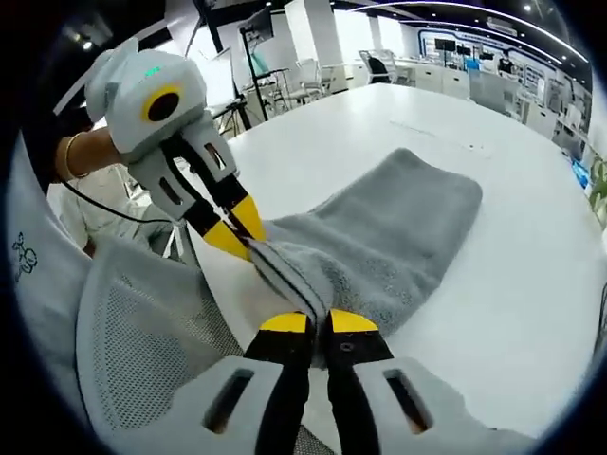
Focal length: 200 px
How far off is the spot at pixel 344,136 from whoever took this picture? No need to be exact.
~470 mm

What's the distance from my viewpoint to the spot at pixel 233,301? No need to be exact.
~228 mm

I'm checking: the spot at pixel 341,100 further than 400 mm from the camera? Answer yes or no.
yes

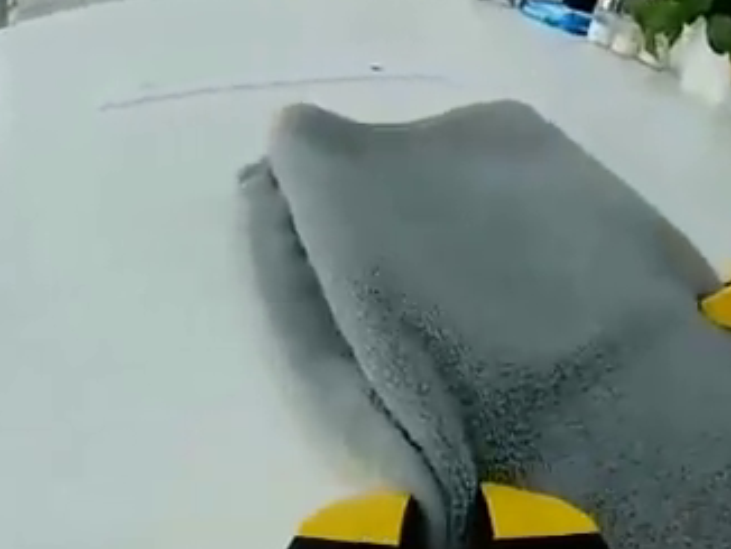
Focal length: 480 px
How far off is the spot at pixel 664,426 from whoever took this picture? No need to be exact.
~122 mm

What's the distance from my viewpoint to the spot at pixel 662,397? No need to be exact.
~130 mm

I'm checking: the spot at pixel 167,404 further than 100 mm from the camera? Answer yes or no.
yes

